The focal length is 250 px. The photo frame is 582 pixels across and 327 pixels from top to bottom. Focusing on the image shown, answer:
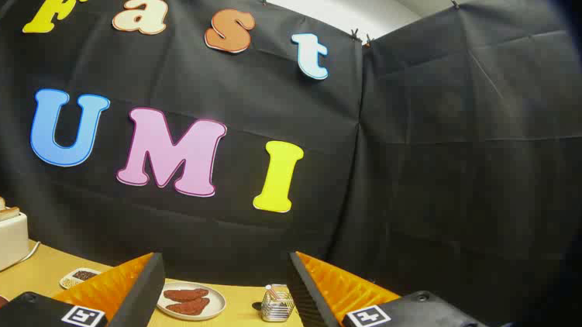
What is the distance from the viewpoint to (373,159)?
1.014 metres

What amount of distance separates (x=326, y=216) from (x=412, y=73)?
30.06 inches

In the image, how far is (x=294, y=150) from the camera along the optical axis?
0.962 meters

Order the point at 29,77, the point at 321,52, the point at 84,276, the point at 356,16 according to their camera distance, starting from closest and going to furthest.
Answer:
the point at 84,276, the point at 29,77, the point at 321,52, the point at 356,16

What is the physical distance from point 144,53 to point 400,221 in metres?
1.172

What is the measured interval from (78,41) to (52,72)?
0.605 ft

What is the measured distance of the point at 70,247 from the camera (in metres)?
0.608

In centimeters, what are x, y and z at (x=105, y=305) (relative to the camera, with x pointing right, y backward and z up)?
(-7.1, -6.8, -7.2)

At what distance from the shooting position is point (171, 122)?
0.784m

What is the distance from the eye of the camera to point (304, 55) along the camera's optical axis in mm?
1025

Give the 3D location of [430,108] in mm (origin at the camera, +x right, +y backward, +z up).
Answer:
(538, -835, 218)

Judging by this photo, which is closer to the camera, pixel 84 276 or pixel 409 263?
pixel 84 276

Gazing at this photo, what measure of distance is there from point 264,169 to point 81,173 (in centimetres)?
65.9

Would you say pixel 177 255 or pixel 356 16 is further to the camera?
pixel 356 16

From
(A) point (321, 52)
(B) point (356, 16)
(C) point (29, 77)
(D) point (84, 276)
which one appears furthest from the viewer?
(B) point (356, 16)

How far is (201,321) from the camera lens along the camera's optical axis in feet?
1.587

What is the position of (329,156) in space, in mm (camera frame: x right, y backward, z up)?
(158, -1023, 29)

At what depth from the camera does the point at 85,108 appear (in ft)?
2.143

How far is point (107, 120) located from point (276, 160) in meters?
0.632

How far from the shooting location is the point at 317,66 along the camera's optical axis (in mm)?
1046

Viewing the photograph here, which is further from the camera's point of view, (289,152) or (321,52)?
(321,52)

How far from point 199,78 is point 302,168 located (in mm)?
545

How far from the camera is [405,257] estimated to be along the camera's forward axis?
0.768 m
